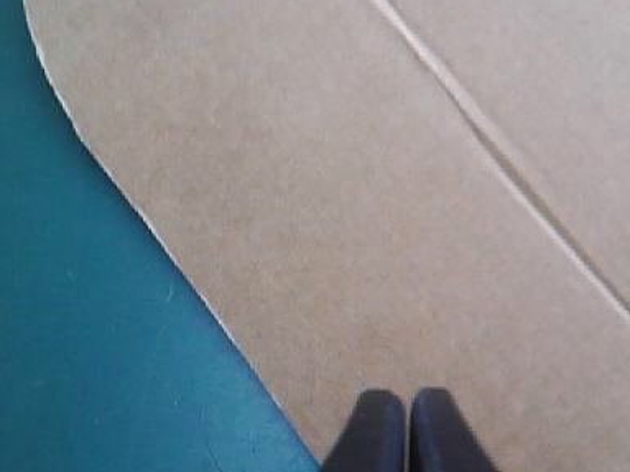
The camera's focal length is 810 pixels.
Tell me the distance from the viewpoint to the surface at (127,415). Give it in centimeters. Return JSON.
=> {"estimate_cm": 24.8}
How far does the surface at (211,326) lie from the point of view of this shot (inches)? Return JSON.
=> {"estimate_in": 9.8}
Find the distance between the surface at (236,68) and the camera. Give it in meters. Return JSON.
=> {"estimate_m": 0.247}
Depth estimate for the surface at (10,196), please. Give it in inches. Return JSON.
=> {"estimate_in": 10.5}
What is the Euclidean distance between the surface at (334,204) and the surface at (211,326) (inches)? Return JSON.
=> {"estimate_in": 2.1}
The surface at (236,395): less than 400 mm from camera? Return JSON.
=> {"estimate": true}
